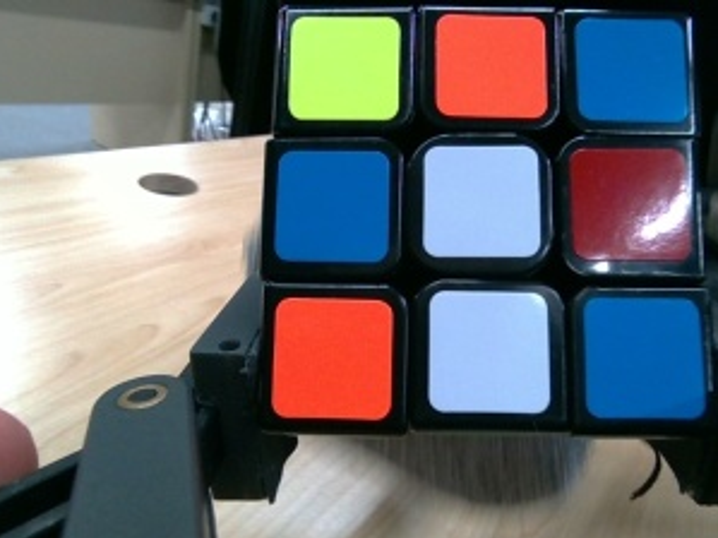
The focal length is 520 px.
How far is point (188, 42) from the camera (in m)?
1.733
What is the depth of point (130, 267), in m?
0.336
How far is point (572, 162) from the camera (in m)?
0.075
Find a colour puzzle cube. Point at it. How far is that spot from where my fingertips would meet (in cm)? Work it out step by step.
Where the fingertips would meet: at (452, 317), depth ~ 11.2 cm
Colour puzzle cube: at (488, 306), depth ~ 7.3 cm
Forward = object depth - fingertip depth = 7.3 - 11.2 = -3.9 cm
Right of the fingertips ~ 0.1 cm
Down from the fingertips ~ -0.4 cm
Straight-line distance = sqrt(forward**2 + right**2 + down**2) = sqrt((-3.9)**2 + 0.1**2 + (-0.4)**2) = 3.9 cm
